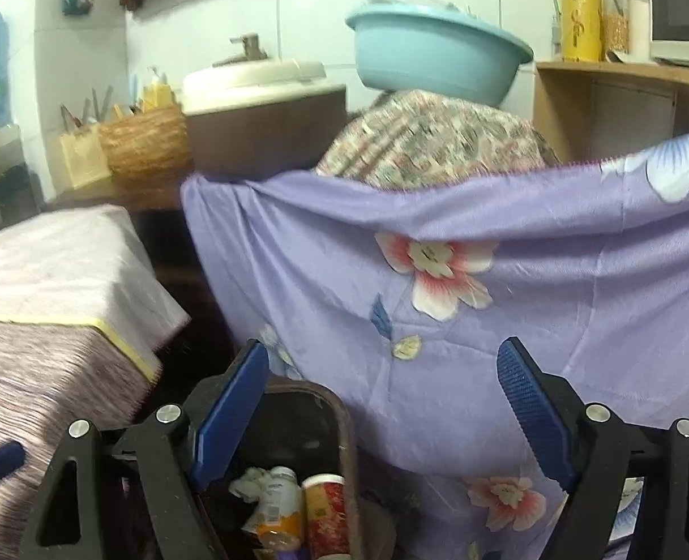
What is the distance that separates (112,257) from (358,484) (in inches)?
14.35

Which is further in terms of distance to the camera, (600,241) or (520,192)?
(520,192)

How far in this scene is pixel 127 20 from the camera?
2.500 feet

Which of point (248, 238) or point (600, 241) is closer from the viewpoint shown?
point (600, 241)

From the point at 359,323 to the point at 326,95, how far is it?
0.362m

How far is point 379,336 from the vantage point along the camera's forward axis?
44.8 cm

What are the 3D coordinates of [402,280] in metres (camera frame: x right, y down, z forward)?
(0.071, 0.000, 0.425)

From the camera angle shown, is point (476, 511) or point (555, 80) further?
point (555, 80)

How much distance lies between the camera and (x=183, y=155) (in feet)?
1.993

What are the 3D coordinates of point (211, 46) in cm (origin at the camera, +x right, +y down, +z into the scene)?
(-41.4, -66.6, 80.0)

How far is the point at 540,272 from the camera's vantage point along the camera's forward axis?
0.866 ft

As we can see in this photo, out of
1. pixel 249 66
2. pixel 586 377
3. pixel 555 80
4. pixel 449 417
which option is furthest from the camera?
pixel 555 80

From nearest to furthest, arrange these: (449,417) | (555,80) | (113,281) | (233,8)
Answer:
(113,281) < (449,417) < (555,80) < (233,8)

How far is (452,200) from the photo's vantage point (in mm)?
293

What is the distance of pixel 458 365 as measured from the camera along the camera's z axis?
0.381 m

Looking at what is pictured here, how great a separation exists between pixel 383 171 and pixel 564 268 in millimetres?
282

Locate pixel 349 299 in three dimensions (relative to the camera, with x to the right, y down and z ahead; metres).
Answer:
(0.006, 0.025, 0.462)

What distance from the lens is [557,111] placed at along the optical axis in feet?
2.313

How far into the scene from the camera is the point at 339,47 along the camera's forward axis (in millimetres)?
761

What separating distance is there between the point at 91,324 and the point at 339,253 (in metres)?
0.317

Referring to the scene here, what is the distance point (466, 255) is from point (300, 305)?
26.5 cm

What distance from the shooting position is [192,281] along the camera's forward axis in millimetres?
721

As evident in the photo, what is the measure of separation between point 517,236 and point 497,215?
0.98 inches
